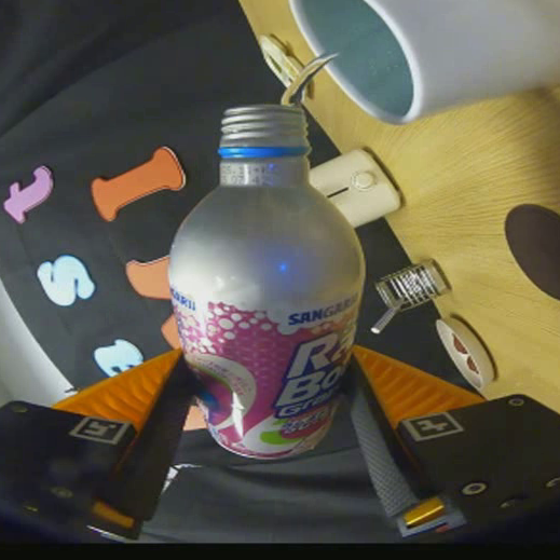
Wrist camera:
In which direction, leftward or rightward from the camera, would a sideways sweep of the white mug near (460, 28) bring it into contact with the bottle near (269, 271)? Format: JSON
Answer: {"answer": "leftward"}
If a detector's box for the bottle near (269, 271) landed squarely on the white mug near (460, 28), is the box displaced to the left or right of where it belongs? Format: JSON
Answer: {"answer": "right"}
